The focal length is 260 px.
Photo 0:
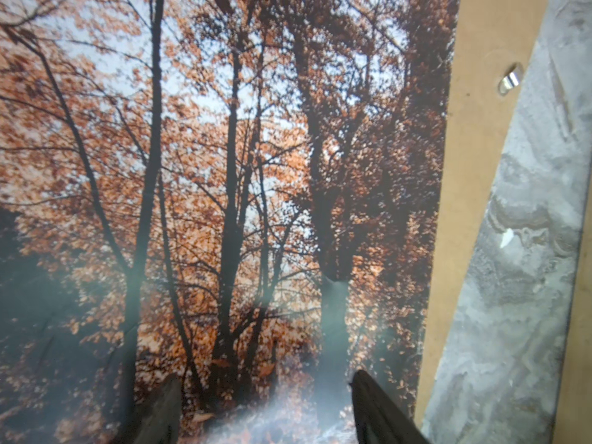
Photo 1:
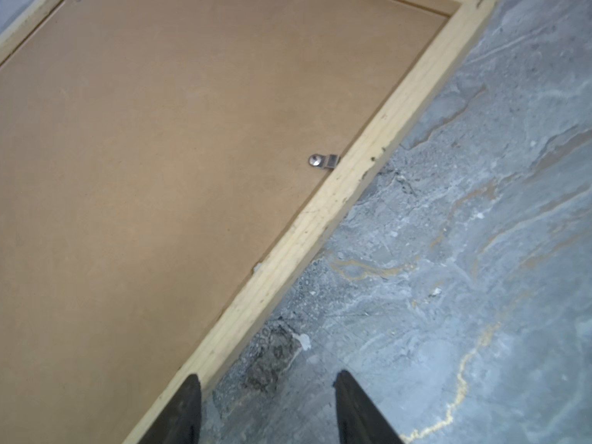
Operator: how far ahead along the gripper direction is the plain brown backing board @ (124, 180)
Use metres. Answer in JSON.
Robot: {"answer_m": 0.117}
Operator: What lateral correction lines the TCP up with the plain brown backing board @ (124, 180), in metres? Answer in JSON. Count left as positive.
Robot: {"left_m": 0.096}
